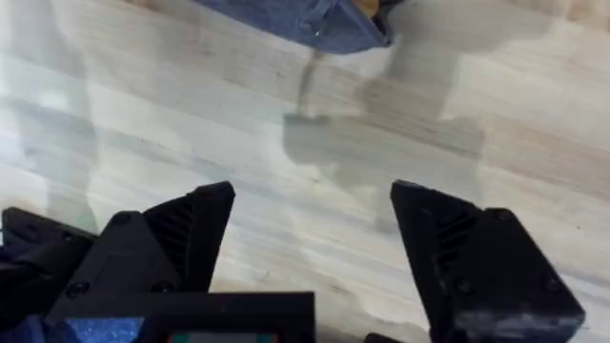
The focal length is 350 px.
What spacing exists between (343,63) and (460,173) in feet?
0.530

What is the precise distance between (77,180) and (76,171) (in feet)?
0.037

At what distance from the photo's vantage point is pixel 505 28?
30.3cm

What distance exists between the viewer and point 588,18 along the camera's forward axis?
29.1 cm

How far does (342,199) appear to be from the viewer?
0.383m

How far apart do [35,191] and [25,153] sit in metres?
0.052

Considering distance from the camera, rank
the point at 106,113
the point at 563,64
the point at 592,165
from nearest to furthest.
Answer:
the point at 563,64 < the point at 592,165 < the point at 106,113

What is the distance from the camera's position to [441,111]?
0.335 meters

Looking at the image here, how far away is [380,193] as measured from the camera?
1.224 ft

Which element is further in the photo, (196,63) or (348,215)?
(348,215)

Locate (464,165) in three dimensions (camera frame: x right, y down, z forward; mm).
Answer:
(155, -1, 349)

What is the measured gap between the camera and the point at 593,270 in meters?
0.363

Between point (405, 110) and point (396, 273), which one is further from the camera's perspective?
point (396, 273)

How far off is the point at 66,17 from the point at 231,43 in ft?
0.593

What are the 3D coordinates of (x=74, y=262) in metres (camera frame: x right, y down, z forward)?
(-0.286, 0.117, 0.424)

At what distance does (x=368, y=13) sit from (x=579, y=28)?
18.1 centimetres

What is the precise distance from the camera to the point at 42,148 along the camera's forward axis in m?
0.423

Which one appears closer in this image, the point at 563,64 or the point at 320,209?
the point at 563,64

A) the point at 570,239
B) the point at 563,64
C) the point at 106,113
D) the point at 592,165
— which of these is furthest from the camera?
the point at 106,113

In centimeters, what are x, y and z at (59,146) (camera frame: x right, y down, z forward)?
(-30.0, -2.4, 41.8)

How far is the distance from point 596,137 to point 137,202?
1.614ft

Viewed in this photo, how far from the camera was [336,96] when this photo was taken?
346 mm

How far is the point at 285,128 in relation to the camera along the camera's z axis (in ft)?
1.201
